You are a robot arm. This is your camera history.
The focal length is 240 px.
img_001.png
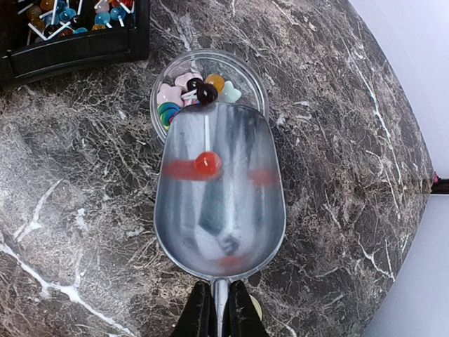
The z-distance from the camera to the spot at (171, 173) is 114 mm.
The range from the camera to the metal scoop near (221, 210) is 108 mm.
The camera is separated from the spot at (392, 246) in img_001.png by 333 mm.
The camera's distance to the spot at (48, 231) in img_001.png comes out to 163 mm.
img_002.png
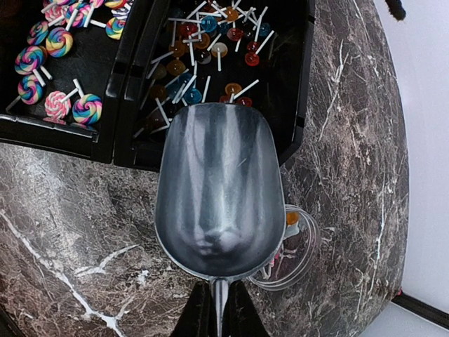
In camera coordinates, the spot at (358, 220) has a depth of 341 mm.
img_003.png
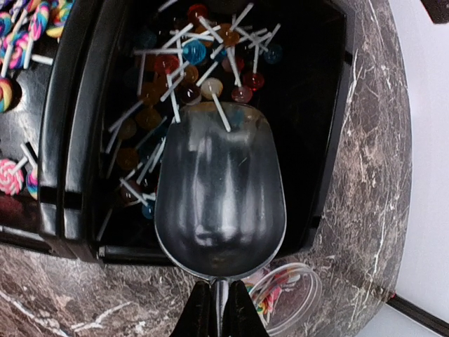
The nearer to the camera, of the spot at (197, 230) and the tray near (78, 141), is the tray near (78, 141).
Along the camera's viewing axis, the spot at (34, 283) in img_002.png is 172 mm out.
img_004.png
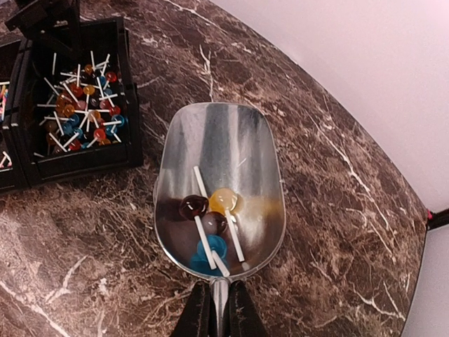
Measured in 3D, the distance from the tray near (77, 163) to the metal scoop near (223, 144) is 152 mm.
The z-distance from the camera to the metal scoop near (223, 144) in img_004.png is 134 mm.
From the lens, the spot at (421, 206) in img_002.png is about 411 mm away.
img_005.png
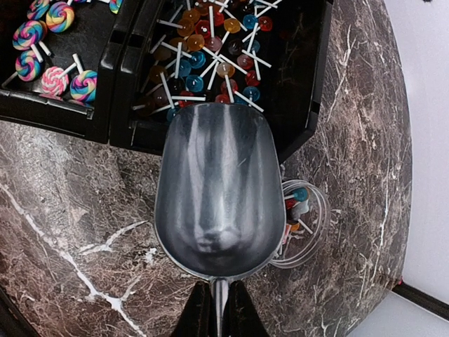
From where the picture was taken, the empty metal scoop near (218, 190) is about 100 mm away.
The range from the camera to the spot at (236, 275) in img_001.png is 90 mm.
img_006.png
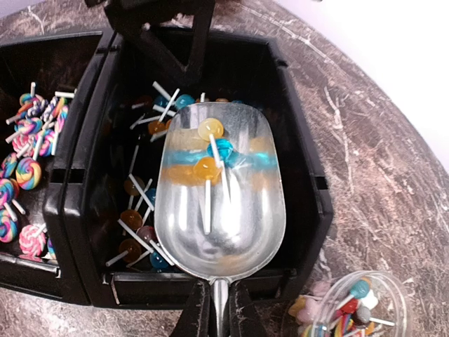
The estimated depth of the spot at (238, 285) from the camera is 82 mm.
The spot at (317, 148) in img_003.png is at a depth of 115 mm.
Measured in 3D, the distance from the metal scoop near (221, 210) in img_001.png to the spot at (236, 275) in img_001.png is 31 mm.
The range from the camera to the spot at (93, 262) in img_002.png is 196 mm.
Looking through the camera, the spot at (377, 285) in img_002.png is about 413 mm away.
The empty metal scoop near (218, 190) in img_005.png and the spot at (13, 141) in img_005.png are 187 mm apart.
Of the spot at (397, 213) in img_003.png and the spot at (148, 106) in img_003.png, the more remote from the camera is the spot at (397, 213) in img_003.png.
